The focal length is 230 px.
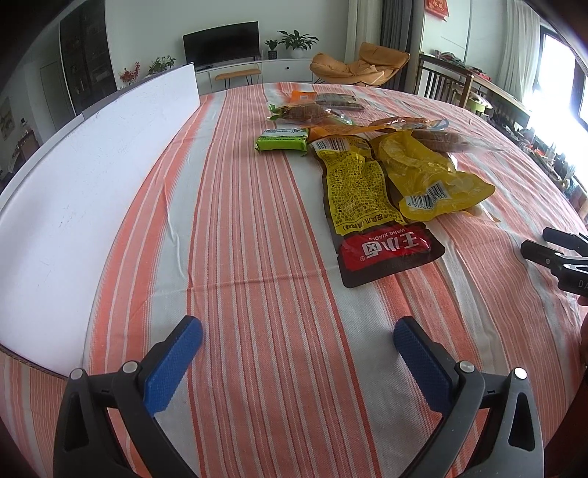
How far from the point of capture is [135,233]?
151mm

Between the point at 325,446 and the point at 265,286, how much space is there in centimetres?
9.1

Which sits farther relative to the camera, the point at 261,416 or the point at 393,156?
the point at 393,156

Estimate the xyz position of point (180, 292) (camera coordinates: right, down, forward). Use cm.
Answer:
(-7.0, 2.3, 12.2)

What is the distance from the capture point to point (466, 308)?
112 mm

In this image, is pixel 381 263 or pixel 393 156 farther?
pixel 393 156

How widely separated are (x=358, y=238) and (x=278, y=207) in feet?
0.210

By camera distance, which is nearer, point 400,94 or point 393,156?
point 393,156

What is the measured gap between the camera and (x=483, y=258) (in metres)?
0.135

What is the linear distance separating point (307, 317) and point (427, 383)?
6.8 cm

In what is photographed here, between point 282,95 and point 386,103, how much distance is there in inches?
8.18

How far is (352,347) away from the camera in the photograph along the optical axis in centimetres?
10.5

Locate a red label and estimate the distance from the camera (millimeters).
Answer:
(392, 245), 126 millimeters

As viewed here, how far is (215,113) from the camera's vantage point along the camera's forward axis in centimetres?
31.0

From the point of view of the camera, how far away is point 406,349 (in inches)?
3.59

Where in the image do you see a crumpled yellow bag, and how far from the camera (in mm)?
(430, 176), 125 mm

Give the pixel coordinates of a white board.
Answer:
[92, 184]

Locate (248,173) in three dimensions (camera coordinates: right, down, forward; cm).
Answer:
(-4.3, -7.1, 19.1)

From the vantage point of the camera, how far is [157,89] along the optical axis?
0.186 m

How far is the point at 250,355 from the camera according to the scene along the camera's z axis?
0.336 feet

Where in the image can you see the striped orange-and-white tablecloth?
[257,257]

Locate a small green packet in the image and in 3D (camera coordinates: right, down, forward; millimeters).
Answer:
(281, 142), at (-15, -108, 202)
